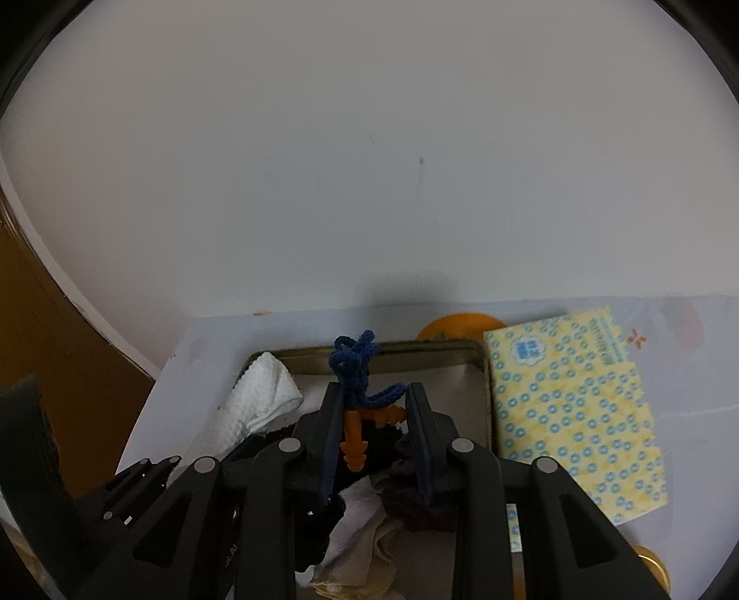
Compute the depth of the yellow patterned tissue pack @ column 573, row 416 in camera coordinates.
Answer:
The yellow patterned tissue pack @ column 573, row 416 sits about 0.142 metres away.
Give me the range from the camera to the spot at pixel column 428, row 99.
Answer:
About 0.140 metres from the camera.
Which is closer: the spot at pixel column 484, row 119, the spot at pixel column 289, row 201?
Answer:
That would be the spot at pixel column 484, row 119.
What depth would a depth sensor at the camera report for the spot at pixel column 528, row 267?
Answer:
It's 0.226 metres away.
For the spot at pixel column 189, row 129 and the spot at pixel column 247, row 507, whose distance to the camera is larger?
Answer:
Probably the spot at pixel column 189, row 129.
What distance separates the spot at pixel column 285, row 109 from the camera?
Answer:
Estimated at 0.159 metres.
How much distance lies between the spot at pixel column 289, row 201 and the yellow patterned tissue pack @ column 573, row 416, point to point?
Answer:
About 0.274 metres, straight-line.
